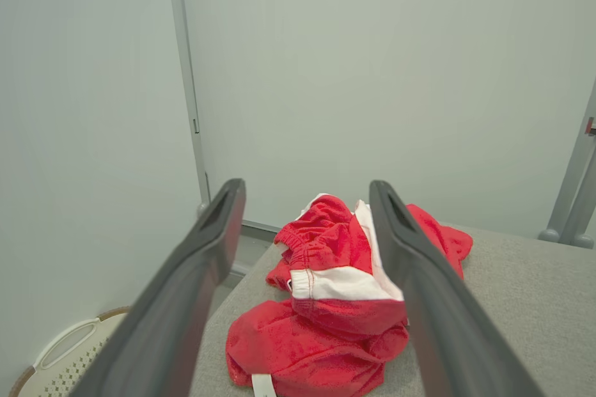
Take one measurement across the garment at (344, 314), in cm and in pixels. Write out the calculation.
Real span ≈ 15.0 cm
Opposite edges: (268, 276), (405, 345)
Span in pixels = √((405 − 268)² + (345 − 276)²) = 153 px
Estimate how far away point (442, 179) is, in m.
0.738
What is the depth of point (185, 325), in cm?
6.4
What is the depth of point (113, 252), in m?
0.576
